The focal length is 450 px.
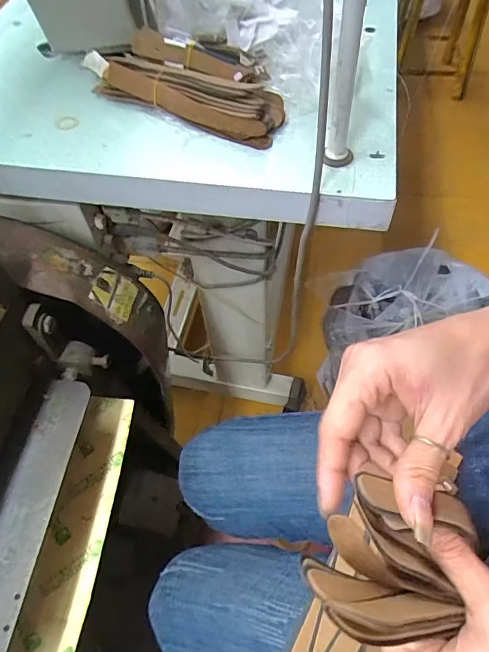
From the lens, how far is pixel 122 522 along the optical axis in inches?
28.36

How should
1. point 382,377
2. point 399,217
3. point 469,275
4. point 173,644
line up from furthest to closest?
point 399,217
point 469,275
point 173,644
point 382,377

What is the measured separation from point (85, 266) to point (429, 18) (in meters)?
2.337

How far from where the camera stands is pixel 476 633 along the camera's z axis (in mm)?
200

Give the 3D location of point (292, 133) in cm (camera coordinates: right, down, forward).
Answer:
(4.9, -19.3, 45.9)

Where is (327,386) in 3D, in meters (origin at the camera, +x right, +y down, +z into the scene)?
(0.194, 0.143, 1.042)

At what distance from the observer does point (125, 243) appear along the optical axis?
57.6 centimetres

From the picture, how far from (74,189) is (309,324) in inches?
28.04

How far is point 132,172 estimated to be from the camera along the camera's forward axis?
0.434 meters

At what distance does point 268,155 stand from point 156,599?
442 millimetres

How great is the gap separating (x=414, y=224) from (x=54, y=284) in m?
1.304

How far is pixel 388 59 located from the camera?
53.7 cm

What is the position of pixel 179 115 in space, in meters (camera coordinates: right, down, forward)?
(-0.064, -0.208, 0.457)

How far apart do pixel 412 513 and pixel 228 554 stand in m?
0.281

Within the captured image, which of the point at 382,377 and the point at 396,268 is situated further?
the point at 396,268

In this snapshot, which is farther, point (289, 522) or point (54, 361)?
point (54, 361)

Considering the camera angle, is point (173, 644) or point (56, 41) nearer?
point (173, 644)

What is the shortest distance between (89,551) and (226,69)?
0.522 metres

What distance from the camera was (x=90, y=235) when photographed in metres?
0.511

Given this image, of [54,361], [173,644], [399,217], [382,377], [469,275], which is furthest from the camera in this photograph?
[399,217]

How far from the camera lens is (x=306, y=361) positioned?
43.68 inches

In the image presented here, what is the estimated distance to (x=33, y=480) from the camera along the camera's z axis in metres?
0.437

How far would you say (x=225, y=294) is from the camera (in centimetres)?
72.9
